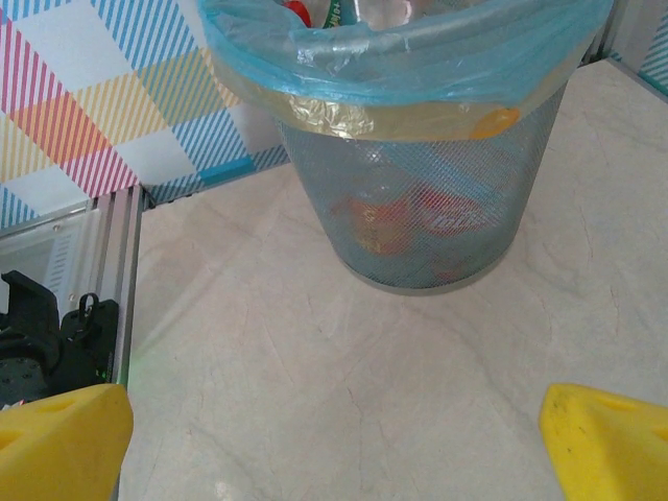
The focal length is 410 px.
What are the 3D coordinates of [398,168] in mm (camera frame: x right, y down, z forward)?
(47, -57, 280)

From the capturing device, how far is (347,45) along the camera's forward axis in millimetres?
199

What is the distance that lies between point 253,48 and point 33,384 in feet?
1.127

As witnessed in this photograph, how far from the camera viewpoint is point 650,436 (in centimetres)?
6.6

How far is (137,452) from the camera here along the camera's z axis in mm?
389

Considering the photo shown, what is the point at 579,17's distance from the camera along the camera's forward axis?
0.663 feet

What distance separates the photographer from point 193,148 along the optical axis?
61.5 centimetres

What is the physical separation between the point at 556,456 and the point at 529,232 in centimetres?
39.3

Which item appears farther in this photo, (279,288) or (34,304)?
(279,288)

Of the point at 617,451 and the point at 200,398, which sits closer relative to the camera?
the point at 617,451

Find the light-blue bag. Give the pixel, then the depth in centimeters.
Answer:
(418, 46), 19.4 centimeters

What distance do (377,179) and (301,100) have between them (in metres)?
0.088

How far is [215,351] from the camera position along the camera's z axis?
0.436m

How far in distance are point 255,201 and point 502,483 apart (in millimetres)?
419

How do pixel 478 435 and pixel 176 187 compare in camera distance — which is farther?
pixel 176 187

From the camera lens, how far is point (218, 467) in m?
0.365

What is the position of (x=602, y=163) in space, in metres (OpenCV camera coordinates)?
(0.317, -0.103, 0.471)

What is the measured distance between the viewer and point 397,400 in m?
0.366
